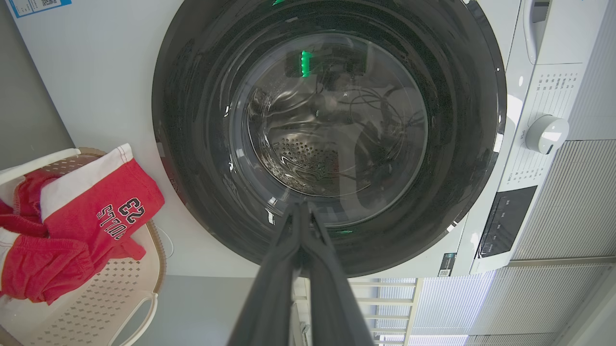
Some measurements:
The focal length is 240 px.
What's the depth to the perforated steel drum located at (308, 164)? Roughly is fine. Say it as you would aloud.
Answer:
thirty-nine centimetres
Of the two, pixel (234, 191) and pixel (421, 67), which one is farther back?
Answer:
pixel (234, 191)
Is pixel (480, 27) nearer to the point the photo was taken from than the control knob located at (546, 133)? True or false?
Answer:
true
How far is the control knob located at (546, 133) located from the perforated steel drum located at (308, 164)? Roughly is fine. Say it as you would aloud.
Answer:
thirty-four centimetres
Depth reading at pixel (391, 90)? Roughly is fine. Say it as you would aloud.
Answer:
thirty-one centimetres
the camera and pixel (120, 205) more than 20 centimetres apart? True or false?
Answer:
true
